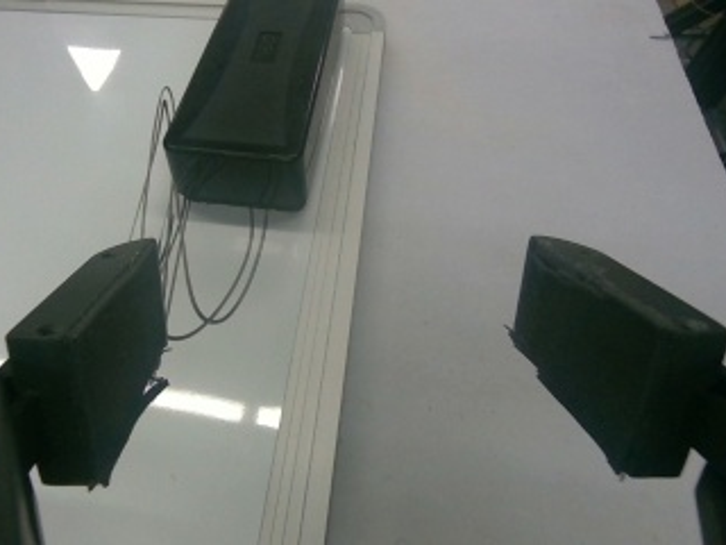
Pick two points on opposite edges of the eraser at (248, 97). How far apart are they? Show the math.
True size ≈ 5.0 cm
Endpoints: (188, 85), (313, 111)
Size in pixels = √((313 − 188)² + (111 − 85)²) = 128 px
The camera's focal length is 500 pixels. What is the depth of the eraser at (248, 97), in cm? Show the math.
Depth = focal length × true size / size in pixels = 500 × 5.0 / 128 = 19.5 cm
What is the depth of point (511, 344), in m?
0.163
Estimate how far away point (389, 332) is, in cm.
16.7
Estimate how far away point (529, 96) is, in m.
0.233
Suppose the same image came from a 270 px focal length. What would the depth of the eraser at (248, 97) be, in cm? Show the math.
Depth = focal length × true size / size in pixels = 270 × 5.0 / 128 = 10.5 cm
